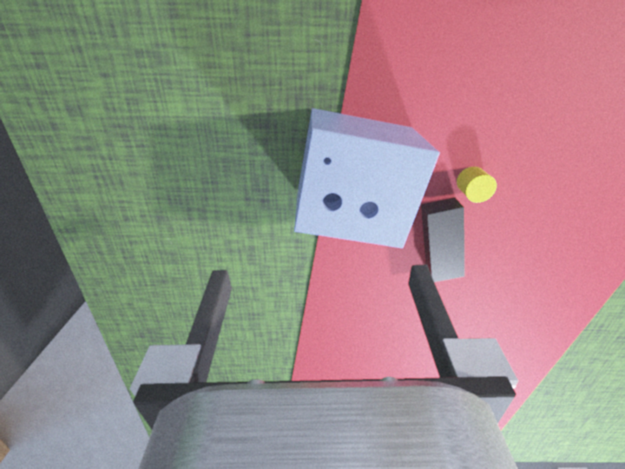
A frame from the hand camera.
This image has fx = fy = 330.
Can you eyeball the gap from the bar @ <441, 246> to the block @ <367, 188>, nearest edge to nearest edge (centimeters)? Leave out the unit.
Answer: 2.4
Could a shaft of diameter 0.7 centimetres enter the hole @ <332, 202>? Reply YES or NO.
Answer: YES.
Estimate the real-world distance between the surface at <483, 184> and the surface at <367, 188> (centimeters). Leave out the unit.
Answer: 8.9
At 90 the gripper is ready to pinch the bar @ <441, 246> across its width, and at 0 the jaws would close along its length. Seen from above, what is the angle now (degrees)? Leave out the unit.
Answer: 78
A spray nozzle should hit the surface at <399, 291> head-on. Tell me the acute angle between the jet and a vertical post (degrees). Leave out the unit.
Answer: 0
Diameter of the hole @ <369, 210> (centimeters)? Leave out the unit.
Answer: 1.1
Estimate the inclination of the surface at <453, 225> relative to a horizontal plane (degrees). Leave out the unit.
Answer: 0
